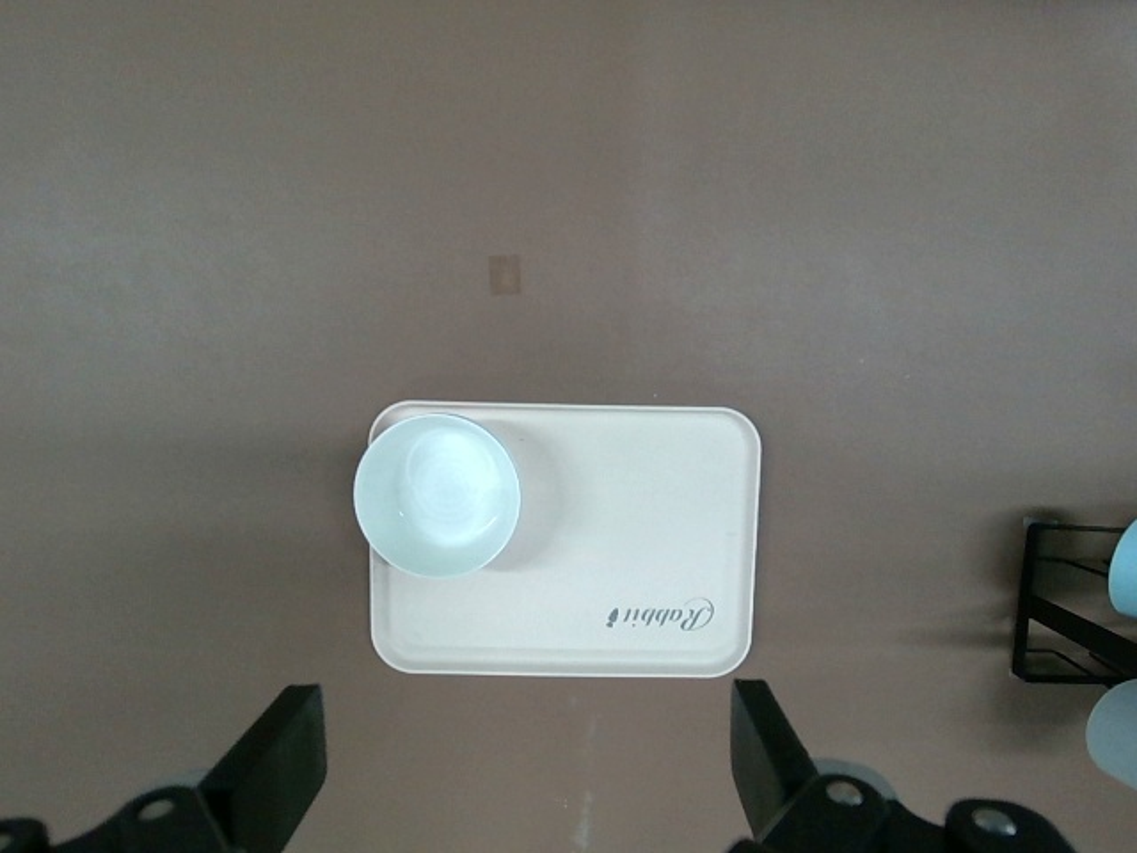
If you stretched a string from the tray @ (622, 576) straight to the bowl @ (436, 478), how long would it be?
0.168 m
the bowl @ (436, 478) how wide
0.118 m
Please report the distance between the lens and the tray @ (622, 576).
0.556 m
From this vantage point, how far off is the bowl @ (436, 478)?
0.532 m
